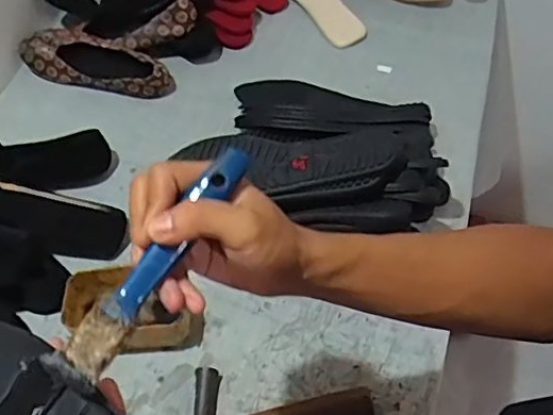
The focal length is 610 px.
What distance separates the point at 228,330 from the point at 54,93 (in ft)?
1.501

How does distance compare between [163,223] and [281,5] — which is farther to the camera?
[281,5]

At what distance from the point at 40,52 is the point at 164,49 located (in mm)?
176

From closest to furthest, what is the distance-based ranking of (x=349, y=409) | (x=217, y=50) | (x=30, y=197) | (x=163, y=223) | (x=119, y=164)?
(x=163, y=223) → (x=349, y=409) → (x=30, y=197) → (x=119, y=164) → (x=217, y=50)

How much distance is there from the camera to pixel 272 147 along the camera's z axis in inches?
26.20

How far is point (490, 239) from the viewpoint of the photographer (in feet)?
1.361

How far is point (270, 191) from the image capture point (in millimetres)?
656

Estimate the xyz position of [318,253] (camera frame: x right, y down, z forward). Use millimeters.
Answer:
(26, 29, 379)

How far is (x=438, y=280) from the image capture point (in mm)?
403

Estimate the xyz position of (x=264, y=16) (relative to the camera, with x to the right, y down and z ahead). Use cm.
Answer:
(-1.9, -30.2, 95.9)

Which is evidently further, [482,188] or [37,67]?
[482,188]

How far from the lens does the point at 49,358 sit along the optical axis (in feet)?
1.093

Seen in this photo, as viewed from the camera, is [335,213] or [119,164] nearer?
[335,213]

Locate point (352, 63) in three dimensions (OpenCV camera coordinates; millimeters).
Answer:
(113, -213, 899)

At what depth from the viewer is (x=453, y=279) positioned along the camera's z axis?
1.325 feet

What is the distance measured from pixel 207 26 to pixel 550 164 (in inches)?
31.37

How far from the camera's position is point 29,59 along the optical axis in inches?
34.80

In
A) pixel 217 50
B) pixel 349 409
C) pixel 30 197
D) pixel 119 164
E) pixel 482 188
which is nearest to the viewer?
pixel 349 409

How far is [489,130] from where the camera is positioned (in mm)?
1269

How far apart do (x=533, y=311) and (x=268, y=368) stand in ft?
1.062

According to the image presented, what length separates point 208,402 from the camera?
0.614 m

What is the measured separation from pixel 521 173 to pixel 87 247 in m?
0.944

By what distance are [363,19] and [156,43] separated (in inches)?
12.78
